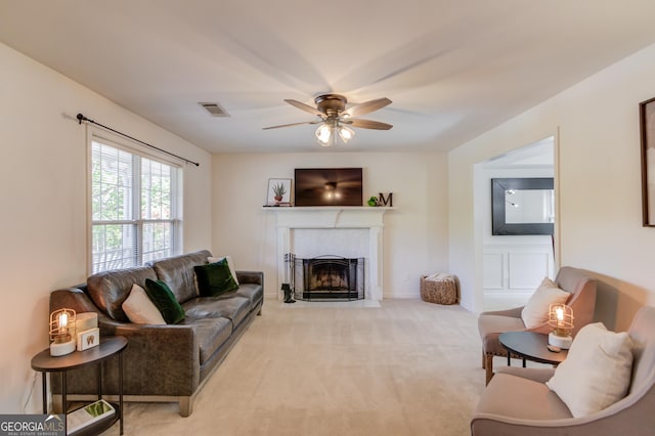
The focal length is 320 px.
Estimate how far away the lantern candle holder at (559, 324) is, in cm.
223.2
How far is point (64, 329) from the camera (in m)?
2.039
